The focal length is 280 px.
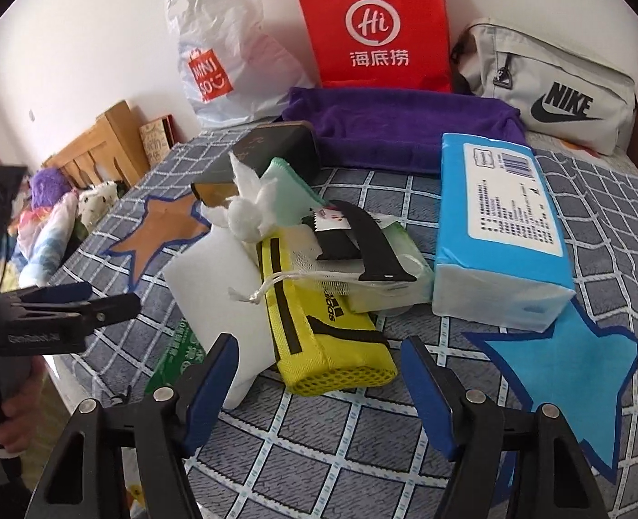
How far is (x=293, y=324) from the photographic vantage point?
121mm

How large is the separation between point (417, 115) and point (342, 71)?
155 millimetres

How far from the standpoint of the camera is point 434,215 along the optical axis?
23.6 centimetres

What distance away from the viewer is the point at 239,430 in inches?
5.82

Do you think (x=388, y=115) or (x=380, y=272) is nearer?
(x=380, y=272)

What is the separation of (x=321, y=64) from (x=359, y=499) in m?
0.558

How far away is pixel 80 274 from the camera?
288 millimetres

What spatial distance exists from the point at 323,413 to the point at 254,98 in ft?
1.564

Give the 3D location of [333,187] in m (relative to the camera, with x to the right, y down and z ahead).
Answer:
(0.015, -0.075, 0.284)

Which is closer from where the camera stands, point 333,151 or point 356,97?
point 333,151

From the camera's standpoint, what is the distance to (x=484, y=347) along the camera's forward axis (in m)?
0.148

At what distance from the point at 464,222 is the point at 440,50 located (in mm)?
356

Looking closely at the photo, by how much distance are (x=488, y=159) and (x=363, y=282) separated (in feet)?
0.479

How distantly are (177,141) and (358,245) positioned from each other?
2.927 feet

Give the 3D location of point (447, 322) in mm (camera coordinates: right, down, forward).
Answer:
(84, 41, 167)

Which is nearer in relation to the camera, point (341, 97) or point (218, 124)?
point (341, 97)

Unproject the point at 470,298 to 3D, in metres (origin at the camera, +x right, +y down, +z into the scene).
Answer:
(0.088, 0.022, 0.147)

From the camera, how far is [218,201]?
0.249 m

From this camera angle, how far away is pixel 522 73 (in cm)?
26.8

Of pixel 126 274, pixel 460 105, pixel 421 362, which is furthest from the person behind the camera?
pixel 460 105

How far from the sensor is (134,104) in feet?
2.354

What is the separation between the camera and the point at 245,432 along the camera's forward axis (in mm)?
147

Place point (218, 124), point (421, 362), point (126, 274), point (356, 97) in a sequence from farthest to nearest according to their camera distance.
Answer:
point (218, 124) → point (356, 97) → point (126, 274) → point (421, 362)
